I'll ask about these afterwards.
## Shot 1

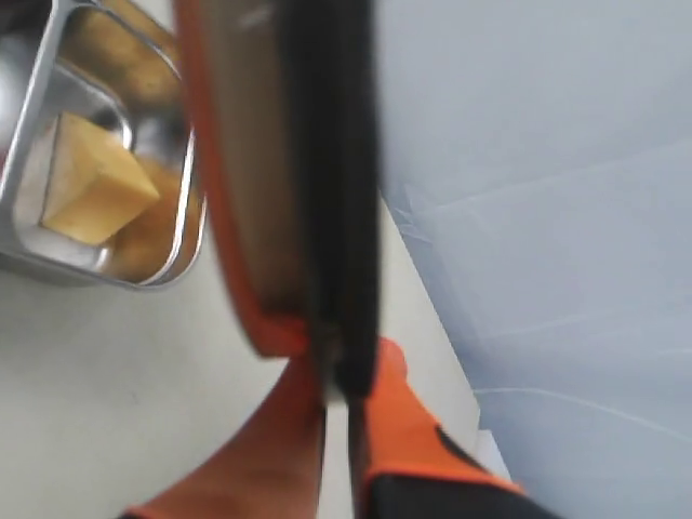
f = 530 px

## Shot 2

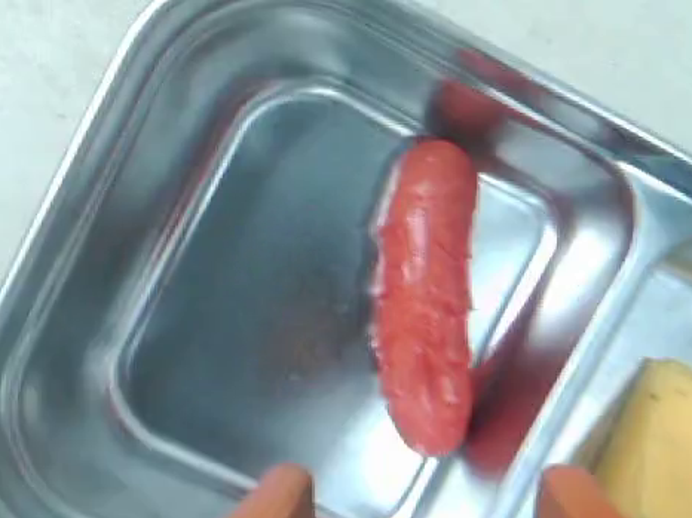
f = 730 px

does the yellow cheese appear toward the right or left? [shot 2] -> right
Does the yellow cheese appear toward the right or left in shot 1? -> left
